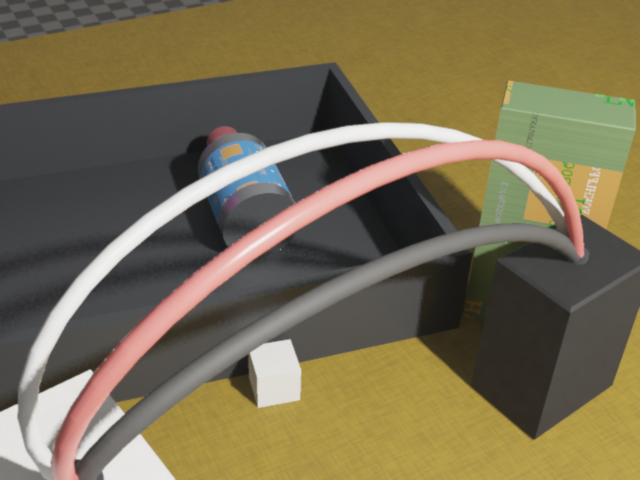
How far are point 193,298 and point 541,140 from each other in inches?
14.06

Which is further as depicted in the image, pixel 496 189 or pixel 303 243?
pixel 303 243

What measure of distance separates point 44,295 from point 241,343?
381 mm

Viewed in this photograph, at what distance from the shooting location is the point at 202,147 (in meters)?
0.87

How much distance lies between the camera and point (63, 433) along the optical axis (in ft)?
1.06

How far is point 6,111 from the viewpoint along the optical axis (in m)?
0.79

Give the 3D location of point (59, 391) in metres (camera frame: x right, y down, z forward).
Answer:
(-0.123, 0.072, 0.429)

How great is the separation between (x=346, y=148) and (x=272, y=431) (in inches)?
12.98

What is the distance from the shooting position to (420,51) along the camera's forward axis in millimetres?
1060

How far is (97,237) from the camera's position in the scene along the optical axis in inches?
30.13

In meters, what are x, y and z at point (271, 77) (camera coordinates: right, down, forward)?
(-0.045, -0.152, 0.849)

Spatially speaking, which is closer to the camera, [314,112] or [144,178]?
[144,178]

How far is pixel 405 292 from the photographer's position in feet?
2.15

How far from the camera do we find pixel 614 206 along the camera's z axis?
0.83 m

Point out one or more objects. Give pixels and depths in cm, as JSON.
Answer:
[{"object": "cube", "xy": [274, 373], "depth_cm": 61.5}]

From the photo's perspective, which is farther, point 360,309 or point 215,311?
point 360,309

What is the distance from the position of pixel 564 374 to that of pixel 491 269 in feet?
0.37

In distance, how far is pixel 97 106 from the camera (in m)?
0.81
